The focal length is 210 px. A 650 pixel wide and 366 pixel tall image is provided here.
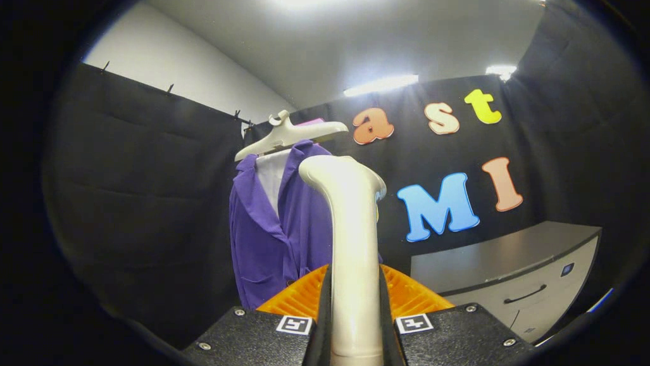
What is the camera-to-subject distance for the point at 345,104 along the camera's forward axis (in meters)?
1.180

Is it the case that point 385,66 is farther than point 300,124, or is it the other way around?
point 385,66

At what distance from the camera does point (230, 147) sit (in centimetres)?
126.4

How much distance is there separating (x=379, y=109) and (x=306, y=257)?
3.316 ft

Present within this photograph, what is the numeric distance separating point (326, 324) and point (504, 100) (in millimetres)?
1324

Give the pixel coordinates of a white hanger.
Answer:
(290, 132)

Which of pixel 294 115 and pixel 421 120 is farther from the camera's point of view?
pixel 294 115

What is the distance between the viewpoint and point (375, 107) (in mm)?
1106

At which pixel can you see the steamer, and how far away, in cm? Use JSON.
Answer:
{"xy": [353, 256], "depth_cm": 11.7}

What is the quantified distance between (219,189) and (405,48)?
2.590 m

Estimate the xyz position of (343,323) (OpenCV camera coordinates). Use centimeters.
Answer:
(0.6, 8.7, 8.6)

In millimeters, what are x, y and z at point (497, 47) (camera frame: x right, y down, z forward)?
(2209, -2085, 1393)

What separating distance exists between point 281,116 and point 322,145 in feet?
1.973

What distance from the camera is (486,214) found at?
70.9cm

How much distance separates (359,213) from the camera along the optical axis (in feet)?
0.452

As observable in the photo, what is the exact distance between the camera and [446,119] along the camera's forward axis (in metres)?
0.908

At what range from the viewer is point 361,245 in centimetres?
12.2

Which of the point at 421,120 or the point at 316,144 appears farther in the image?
the point at 421,120

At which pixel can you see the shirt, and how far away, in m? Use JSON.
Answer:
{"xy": [271, 236], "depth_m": 0.460}

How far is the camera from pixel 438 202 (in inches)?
32.84
